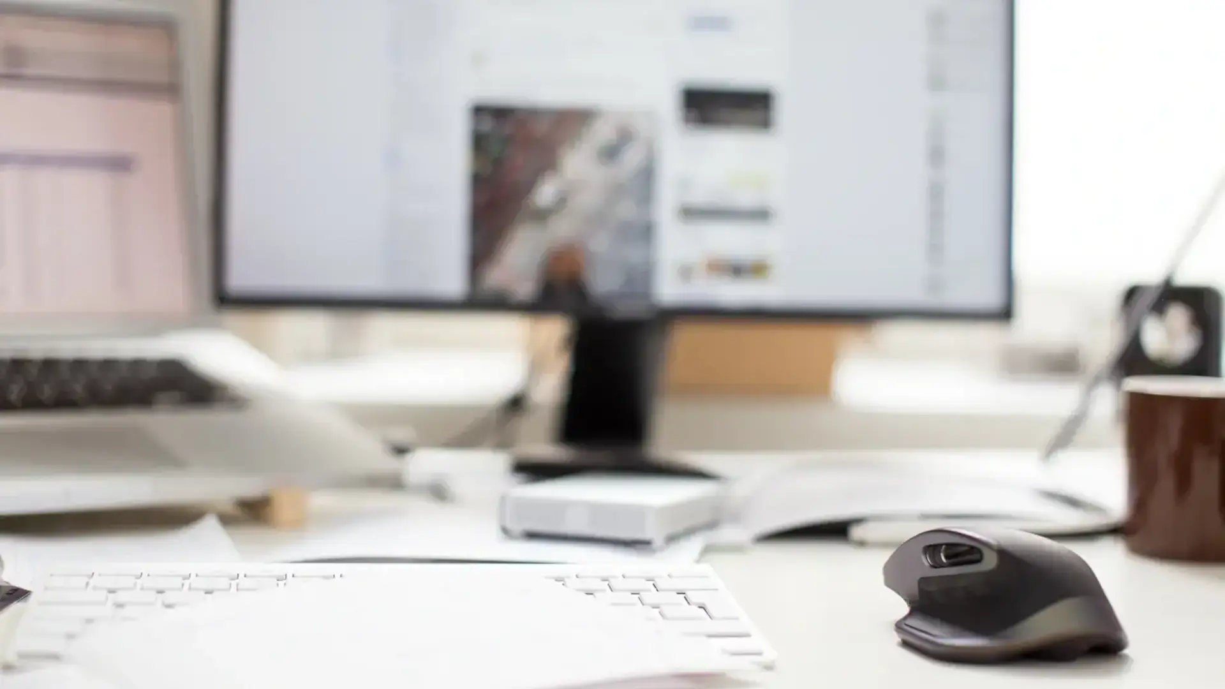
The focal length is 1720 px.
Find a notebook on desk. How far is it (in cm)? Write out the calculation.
Position in the image: (928, 497)
Edge pixels: (729, 508), (1122, 489)
Span in pixels = √((1122 − 729)² + (508 − 489)²) = 393 px
Actual span ≈ 21.2 cm
Distance from the camera = focal length × actual span ÷ span in pixels = 1720 × 21.2 ÷ 393 = 92.8 cm
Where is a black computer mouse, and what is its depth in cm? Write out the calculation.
Position in the image: (1000, 597)
Edge pixels: (885, 578), (1118, 619)
Span in pixels = √((1118 − 885)² + (619 − 578)²) = 237 px
Actual span ≈ 9.4 cm
Distance from the camera = focal length × actual span ÷ span in pixels = 1720 × 9.4 ÷ 237 = 68.2 cm
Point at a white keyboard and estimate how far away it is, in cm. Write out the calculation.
Position in the image: (200, 582)
Edge pixels: (34, 594), (739, 607)
Span in pixels = √((739 − 34)² + (607 − 594)²) = 705 px
Actual span ≈ 29.0 cm
Distance from the camera = focal length × actual span ÷ span in pixels = 1720 × 29.0 ÷ 705 = 70.8 cm
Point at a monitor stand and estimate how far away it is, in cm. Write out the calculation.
Position in the image: (609, 405)
Edge pixels: (587, 471), (633, 321)
Span in pixels = √((633 − 587)² + (471 − 321)²) = 157 px
Actual span ≈ 9.8 cm
Distance from the camera = focal length × actual span ÷ span in pixels = 1720 × 9.8 ÷ 157 = 107.4 cm
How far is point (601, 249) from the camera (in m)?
1.01
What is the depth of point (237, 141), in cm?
99.9
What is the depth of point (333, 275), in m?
1.00
